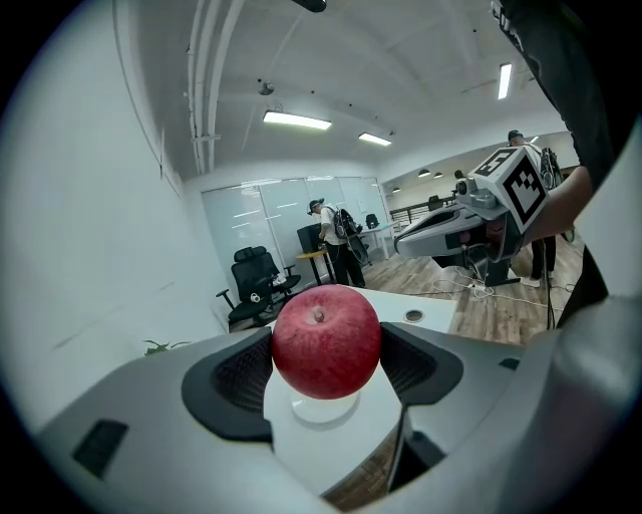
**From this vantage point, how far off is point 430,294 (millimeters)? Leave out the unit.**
1598

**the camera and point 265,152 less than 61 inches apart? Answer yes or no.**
No.

